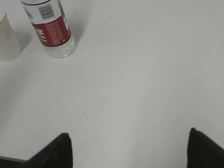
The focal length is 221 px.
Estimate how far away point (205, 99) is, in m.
0.388
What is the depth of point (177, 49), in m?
0.462
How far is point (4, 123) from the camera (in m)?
0.380
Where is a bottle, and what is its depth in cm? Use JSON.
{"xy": [50, 27], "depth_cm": 39.7}
